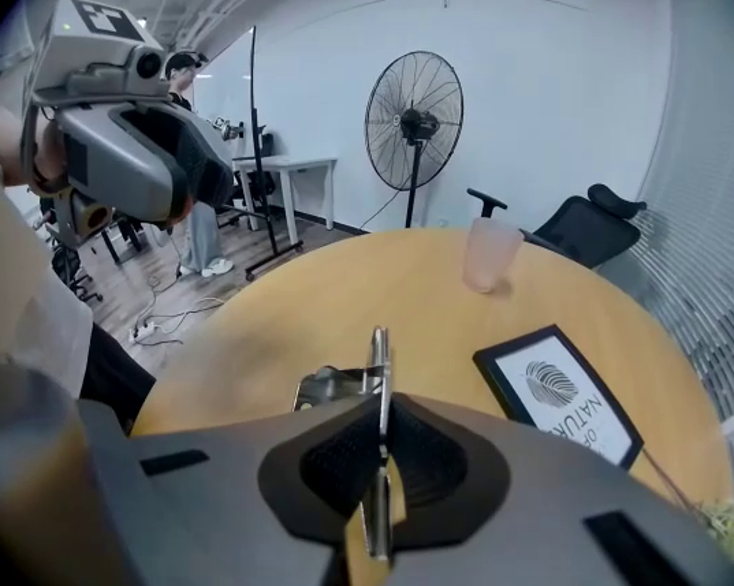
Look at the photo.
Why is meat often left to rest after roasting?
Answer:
Resting helps the meat keep more of its juices when it is cut.
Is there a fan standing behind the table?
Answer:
Yes, there is.
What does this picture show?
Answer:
It shows a gripper's view of a round wooden table in an office-like room, with a metal object between its jaws and a cup and a framed print on the table.
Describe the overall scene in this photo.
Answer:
A gripper holds a shiny metal object over a round wooden table, where a translucent pinkish cup and a black-framed print are resting. Behind the table are a black fan, an office chair and window blinds. On the left, a second gripper device is visible, and a person in a cap stands farther back in the room.
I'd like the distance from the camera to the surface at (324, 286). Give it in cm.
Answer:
30.1 cm
